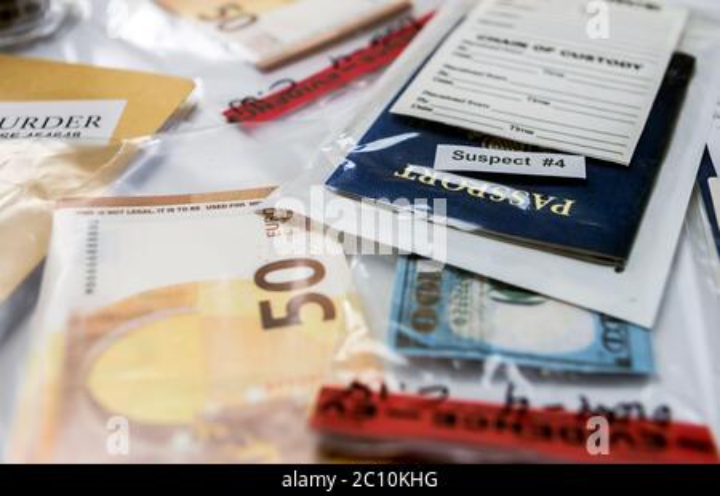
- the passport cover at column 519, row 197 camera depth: 13.0 inches
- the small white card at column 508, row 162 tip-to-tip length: 1.7 inches
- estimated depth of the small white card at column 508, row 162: 13.4 inches
